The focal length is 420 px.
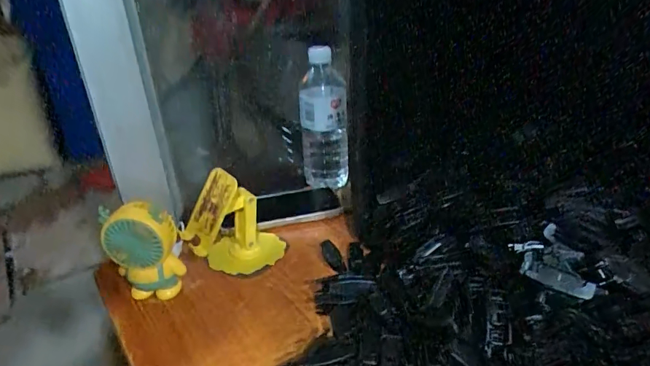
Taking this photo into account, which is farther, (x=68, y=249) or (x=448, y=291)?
(x=68, y=249)

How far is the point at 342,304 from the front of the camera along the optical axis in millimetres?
416

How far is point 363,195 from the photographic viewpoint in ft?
1.901

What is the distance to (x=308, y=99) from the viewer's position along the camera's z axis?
23.94 inches

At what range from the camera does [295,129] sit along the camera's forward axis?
2.152 ft

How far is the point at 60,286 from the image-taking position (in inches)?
58.96

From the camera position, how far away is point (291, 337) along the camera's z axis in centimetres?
39.3

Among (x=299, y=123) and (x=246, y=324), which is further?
(x=299, y=123)

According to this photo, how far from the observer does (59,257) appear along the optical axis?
4.972ft

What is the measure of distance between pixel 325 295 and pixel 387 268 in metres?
0.068

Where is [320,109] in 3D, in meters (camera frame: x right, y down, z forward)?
(-0.006, -0.104, 0.604)

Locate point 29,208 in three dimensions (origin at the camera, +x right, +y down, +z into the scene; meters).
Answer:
(-1.134, 0.096, 1.627)

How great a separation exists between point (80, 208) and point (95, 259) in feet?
0.669

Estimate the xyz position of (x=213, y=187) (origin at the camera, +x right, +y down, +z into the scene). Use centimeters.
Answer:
(-12.3, 0.5, 46.8)

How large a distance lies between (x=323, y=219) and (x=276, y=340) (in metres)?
0.209

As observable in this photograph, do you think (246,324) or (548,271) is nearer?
(548,271)

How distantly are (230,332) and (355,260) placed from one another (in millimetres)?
155

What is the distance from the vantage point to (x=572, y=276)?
0.317 m

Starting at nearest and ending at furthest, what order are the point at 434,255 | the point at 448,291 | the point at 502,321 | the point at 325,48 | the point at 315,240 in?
the point at 502,321 < the point at 448,291 < the point at 434,255 < the point at 315,240 < the point at 325,48

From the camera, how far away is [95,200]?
158.7 cm

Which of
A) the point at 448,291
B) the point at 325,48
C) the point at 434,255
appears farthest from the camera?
the point at 325,48

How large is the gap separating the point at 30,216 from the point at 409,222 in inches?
64.92

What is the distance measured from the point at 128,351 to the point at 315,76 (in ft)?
1.388
